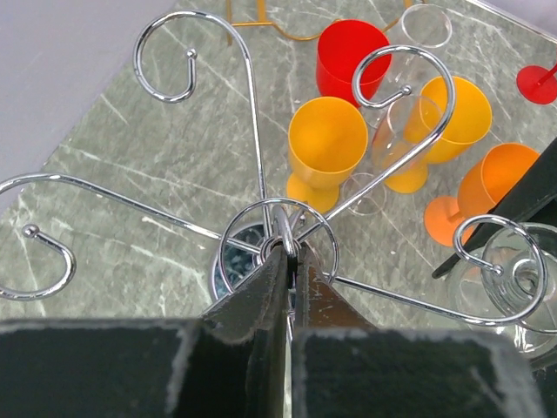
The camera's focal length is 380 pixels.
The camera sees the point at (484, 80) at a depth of 59 cm.
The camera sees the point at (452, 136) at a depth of 44 cm.
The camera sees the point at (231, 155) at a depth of 55 cm.
